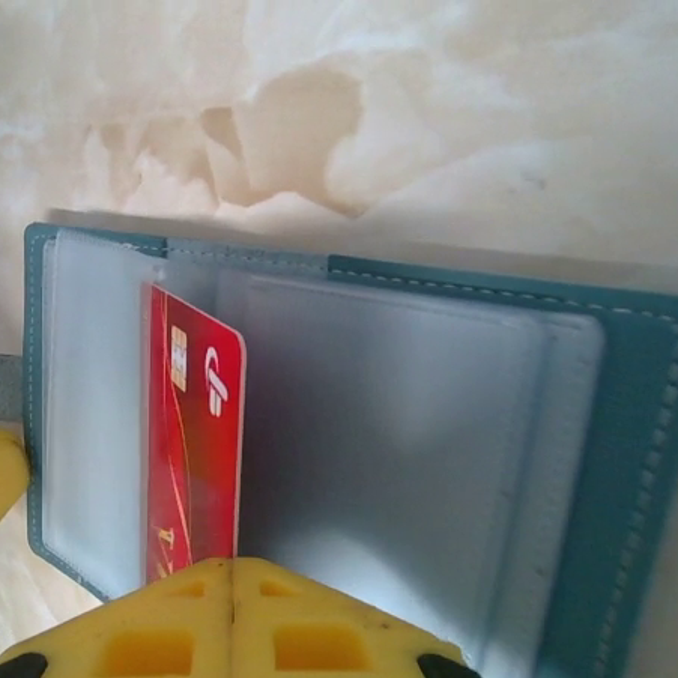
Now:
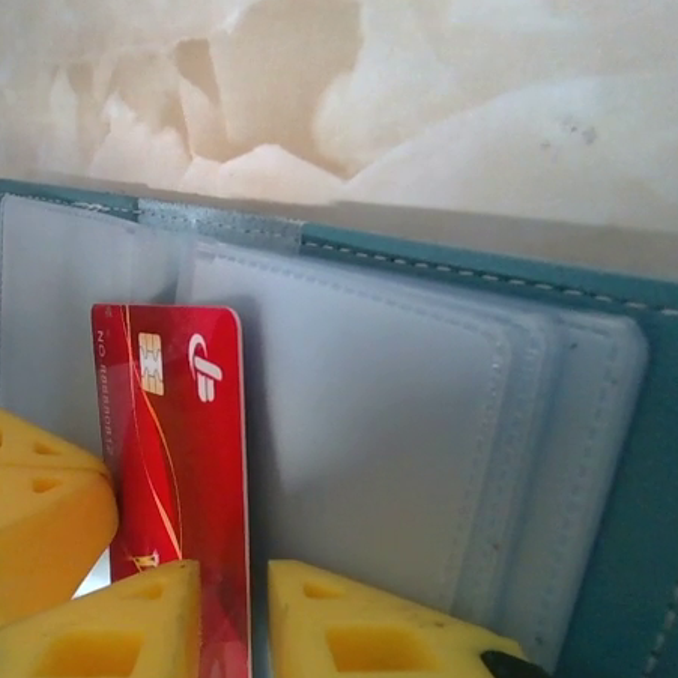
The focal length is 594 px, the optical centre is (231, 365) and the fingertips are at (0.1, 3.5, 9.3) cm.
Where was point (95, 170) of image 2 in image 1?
[129, 214]
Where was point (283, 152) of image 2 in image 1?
[299, 198]
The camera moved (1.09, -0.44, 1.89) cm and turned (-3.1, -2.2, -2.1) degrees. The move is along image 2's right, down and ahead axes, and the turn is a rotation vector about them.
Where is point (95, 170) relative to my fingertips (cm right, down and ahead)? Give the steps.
In image 1: (129, 214)
Lens distortion: small
With the camera's turn undone = (129, 214) rotated by (3.1, 2.2, 2.1) degrees = (157, 177)
Parallax in x = 157 − 95 = 62 px
Pixels from centre = 157 − 231 = -74 px
Depth = (focal length × move right − pixels from centre × move ahead) / parallax = (594 × 1.09 − (-74) × 1.89) / 62 = (647.46 − (-139.86)) / 62 = 787.32 / 62 = 12.7 cm
Right of the camera = (x − centre x) × depth / focal length = (95 − 231) × 12.7 / 594 = -2.9 cm
Down from the camera = (y − centre y) × depth / focal length = (170 − 365) × 12.7 / 594 = -4.2 cm
Offset = (right, down, depth) − fingertips = (-2.9, -4.2, 12.7) − (0.1, 3.5, 9.3) = (-3.0, -7.7, 3.4) cm
Between the fingers? no
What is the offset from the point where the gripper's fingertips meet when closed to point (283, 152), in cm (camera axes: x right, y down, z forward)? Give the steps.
In image 1: (299, 198)
Lens distortion: small
With the camera's turn undone = (299, 198) rotated by (3.1, 2.2, 2.1) degrees = (330, 165)
Parallax in x = 330 − 283 = 47 px
Pixels from centre = 330 − 231 = 99 px
Depth = (focal length × move right − pixels from centre × move ahead) / parallax = (594 × 1.09 − 99 × 1.89) / 47 = (647.46 − 187.11) / 47 = 460.35 / 47 = 9.8 cm
Right of the camera = (x − centre x) × depth / focal length = (283 − 231) × 9.8 / 594 = 0.9 cm
Down from the camera = (y − centre y) × depth / focal length = (152 − 365) × 9.8 / 594 = -3.5 cm
Offset = (right, down, depth) − fingertips = (0.9, -3.5, 9.8) − (0.1, 3.5, 9.3) = (0.8, -7.0, 0.5) cm
Between the fingers? no
